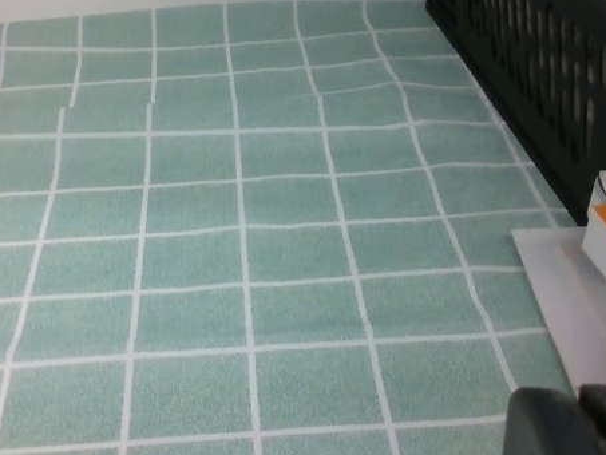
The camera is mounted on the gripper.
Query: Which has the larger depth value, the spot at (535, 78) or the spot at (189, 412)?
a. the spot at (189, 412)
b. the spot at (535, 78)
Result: b
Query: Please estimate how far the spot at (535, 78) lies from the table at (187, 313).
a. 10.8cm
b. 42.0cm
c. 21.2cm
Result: c
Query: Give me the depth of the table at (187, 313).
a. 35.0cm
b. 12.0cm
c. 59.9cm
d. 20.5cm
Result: a
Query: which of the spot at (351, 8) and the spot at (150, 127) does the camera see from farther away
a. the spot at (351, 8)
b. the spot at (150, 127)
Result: a
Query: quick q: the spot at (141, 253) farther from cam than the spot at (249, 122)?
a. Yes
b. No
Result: b
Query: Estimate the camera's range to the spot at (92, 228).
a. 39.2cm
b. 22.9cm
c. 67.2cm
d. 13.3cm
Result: a
